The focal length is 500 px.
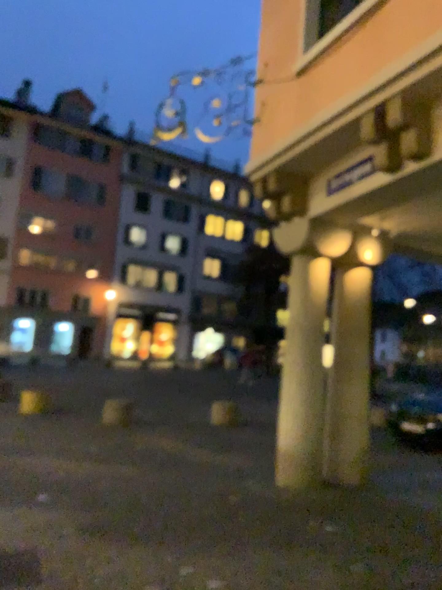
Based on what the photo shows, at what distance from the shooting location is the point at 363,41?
14.2ft

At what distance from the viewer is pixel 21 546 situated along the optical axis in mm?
3328

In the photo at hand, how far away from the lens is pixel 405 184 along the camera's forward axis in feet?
14.4

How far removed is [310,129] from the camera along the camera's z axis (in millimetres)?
4922

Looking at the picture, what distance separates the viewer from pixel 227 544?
3.54m

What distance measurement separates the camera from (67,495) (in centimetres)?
439

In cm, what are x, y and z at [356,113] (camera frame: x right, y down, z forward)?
(115, -147, 421)

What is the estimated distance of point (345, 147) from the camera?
4.78 meters

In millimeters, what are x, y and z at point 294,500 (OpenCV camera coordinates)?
(727, 2059, 4891)

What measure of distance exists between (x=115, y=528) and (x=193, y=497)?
1003mm

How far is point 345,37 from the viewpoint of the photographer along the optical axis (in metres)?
4.59

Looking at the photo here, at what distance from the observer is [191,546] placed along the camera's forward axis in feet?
11.3

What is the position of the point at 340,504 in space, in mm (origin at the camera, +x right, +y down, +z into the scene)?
(1184, 2119, 4926)

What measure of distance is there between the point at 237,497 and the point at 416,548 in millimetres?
1586
